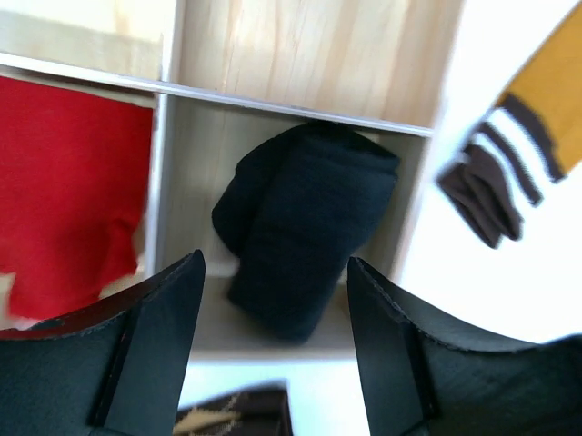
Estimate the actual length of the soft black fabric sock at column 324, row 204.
At its longest, the soft black fabric sock at column 324, row 204 measures roughly 9.9 cm.

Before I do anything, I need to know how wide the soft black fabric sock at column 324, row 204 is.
The width of the soft black fabric sock at column 324, row 204 is 4.7 cm.

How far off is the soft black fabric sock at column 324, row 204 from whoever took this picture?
Along the camera's viewing axis, the soft black fabric sock at column 324, row 204 is 16.0 cm out.

